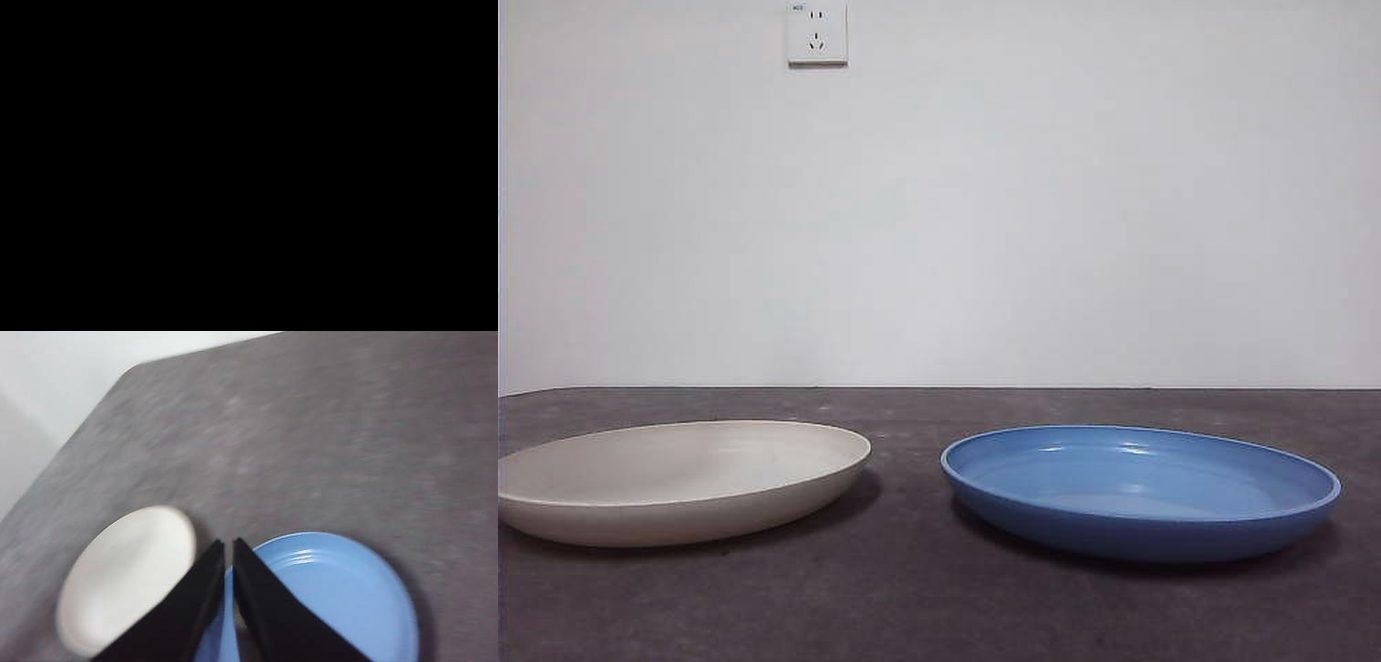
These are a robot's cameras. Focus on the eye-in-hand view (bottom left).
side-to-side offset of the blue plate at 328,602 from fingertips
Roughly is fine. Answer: Estimate: 10 centimetres right.
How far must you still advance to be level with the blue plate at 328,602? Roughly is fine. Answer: Roughly 21 centimetres.
